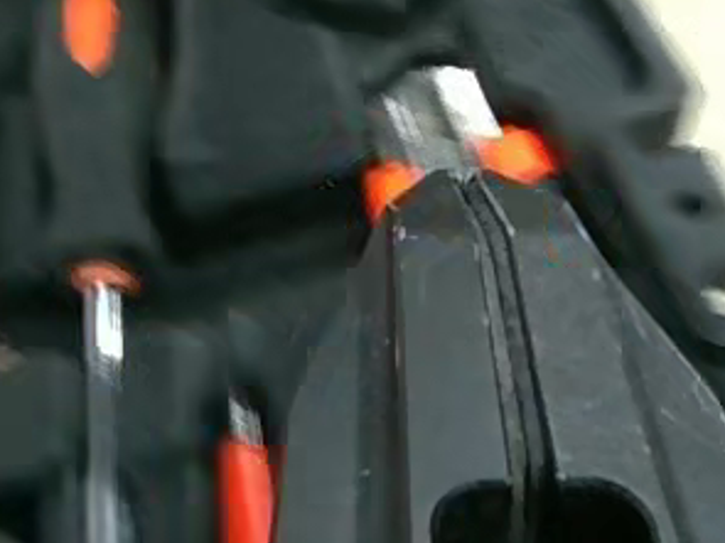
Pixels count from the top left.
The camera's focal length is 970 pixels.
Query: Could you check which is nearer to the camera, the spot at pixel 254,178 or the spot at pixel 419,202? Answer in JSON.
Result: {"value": "spot at pixel 419,202"}
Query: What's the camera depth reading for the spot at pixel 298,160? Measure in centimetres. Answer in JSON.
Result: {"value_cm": 15.9}
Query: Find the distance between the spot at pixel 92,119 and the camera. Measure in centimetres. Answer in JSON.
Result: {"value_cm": 16.7}
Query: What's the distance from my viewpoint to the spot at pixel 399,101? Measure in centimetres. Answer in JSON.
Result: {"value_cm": 16.2}
